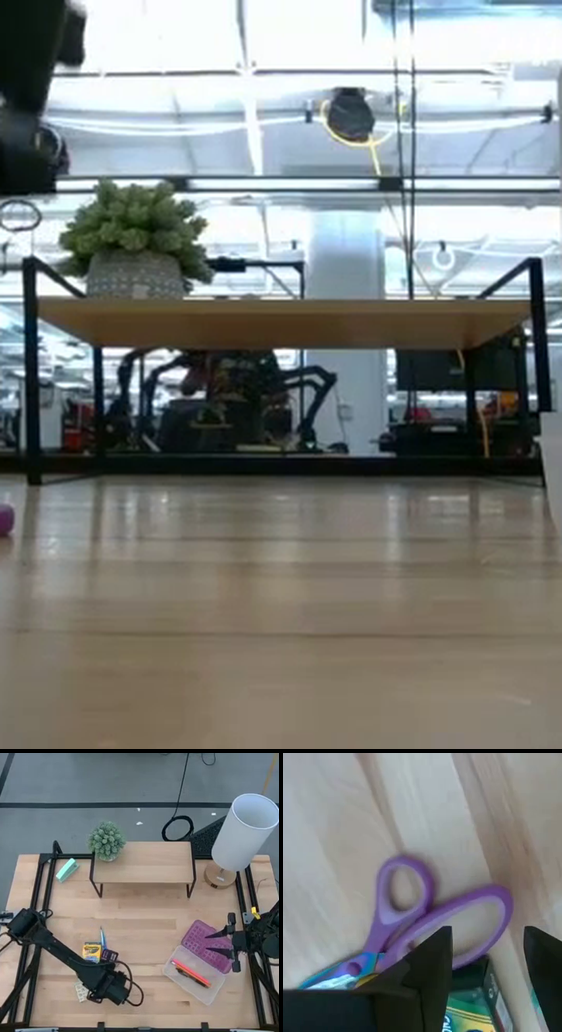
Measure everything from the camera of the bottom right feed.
[request] Along the viewing direction, how far away is the purple-handled scissors @ [419, 920]?
1. 14.4 cm 2. 27.3 cm 3. 51.7 cm 4. 97.8 cm
[reply] 1
[request] Please report the distance between the lens and the spot at pixel [521, 984].
1. 14.3 cm 2. 5.5 cm 3. 8.9 cm
[reply] 1
[request] Which is further off, the spot at pixel [504, 879] or the spot at pixel [389, 904]?
1. the spot at pixel [504, 879] 2. the spot at pixel [389, 904]
[reply] 2
[request] What's the distance between the spot at pixel [504, 879] and the purple-handled scissors @ [419, 920]?
1. 5.2 cm 2. 7.9 cm
[reply] 1
[request] Between the spot at pixel [389, 904] and the spot at pixel [494, 878], what's the distance?
1. 19.6 cm 2. 11.2 cm 3. 6.4 cm 4. 34.2 cm
[reply] 3
